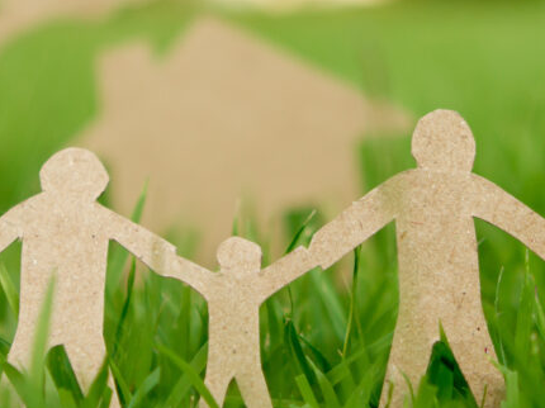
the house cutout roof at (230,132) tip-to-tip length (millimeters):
93
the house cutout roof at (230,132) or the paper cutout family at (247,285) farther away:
house cutout roof
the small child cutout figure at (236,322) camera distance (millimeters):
271
